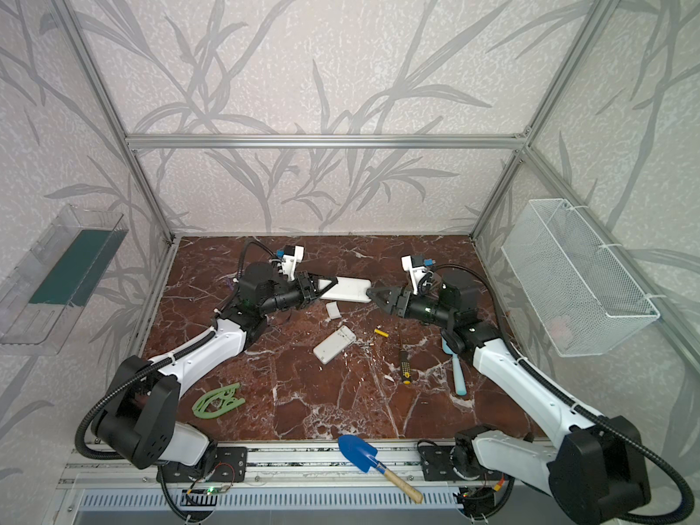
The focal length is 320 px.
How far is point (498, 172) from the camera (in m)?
1.083
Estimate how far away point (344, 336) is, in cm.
96.1
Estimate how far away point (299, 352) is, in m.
0.948
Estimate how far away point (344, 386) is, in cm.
87.8
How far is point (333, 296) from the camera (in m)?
0.748
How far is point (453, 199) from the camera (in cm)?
117.8
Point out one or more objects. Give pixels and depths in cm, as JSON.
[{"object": "white battery cover", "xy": [333, 309], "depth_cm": 103.7}, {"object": "black yellow screwdriver", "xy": [405, 355], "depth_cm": 93.7}]
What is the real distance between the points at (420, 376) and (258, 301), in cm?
53.8
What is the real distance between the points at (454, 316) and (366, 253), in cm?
59.0
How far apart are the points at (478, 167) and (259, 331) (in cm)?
91.4
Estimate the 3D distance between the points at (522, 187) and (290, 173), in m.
0.753
